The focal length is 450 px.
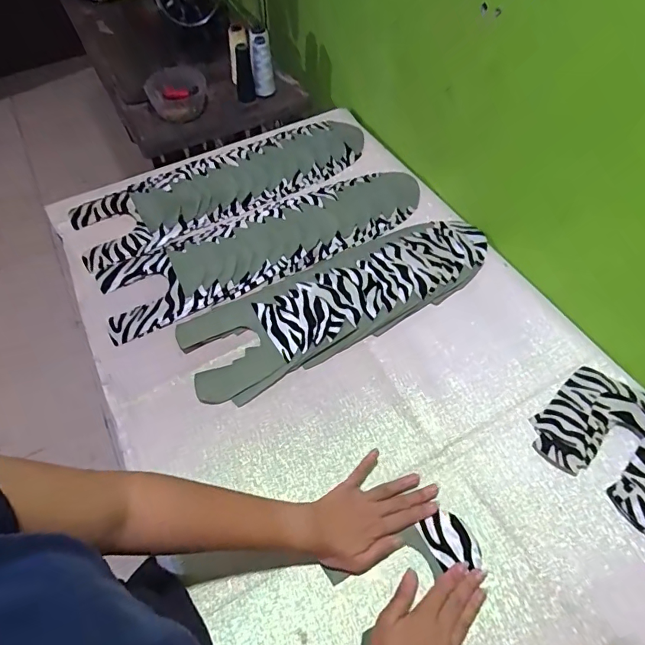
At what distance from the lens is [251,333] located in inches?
25.52

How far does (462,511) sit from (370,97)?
34.17 inches

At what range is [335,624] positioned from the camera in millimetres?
459

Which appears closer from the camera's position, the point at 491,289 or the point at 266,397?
the point at 266,397

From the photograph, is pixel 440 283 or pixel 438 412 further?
pixel 440 283

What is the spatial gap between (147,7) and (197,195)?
2.161 ft

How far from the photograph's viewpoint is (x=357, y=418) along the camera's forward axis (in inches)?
22.66

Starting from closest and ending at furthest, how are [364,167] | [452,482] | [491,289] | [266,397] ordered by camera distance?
[452,482]
[266,397]
[491,289]
[364,167]

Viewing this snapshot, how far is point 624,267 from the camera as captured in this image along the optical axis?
61.1cm

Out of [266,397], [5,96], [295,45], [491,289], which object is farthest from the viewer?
[5,96]

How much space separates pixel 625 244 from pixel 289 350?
463 mm

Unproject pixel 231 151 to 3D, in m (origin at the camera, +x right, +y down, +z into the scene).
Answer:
(-0.175, -0.327, 0.857)

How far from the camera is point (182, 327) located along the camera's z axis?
648mm

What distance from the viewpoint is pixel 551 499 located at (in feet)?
1.708

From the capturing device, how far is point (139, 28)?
1.093 m

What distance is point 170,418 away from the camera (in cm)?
57.3

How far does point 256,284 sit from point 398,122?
1.674ft

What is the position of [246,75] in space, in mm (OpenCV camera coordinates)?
(-178, -573, 1040)

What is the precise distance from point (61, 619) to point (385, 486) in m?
0.370

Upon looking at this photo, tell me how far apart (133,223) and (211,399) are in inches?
14.06

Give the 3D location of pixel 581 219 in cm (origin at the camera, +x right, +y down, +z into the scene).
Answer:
(35.3, -14.2, 63.2)

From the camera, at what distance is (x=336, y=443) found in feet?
1.838

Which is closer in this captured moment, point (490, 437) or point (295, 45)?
point (490, 437)
